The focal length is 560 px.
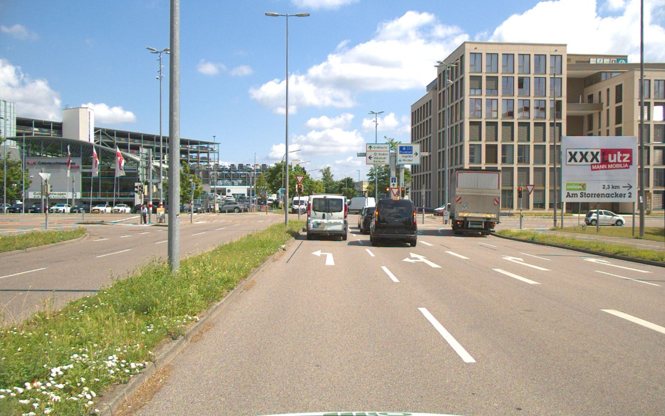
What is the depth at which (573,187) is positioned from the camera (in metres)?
37.7

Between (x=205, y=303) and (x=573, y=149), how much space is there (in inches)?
1387

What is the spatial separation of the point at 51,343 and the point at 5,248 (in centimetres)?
1634

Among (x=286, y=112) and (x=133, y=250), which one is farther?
(x=286, y=112)

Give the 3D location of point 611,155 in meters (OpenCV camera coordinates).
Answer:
(18.39, -3.17, 37.65)

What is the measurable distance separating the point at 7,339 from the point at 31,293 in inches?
180

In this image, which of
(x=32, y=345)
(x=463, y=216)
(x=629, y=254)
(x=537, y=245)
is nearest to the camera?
(x=32, y=345)

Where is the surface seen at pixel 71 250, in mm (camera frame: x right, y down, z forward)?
(-9813, 1618, 20568)

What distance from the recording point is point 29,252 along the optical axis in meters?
19.9

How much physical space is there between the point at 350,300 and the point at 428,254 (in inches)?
407

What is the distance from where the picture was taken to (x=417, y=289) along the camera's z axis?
10.4m

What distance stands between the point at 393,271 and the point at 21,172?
75802 millimetres

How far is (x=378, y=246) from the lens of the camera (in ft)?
73.6

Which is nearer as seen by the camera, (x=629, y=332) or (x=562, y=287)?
(x=629, y=332)

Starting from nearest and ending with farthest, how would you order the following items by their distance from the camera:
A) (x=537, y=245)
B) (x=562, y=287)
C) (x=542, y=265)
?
(x=562, y=287)
(x=542, y=265)
(x=537, y=245)

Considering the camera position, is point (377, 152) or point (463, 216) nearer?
point (463, 216)

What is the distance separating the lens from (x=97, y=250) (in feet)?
67.5

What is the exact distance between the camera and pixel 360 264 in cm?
1500

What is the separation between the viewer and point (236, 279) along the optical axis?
973 centimetres

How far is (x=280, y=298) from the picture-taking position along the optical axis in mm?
9182

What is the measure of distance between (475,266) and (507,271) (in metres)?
1.49

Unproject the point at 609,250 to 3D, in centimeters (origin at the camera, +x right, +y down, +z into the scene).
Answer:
(978, 158, 2012)

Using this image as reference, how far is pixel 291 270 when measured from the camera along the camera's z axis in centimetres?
1321
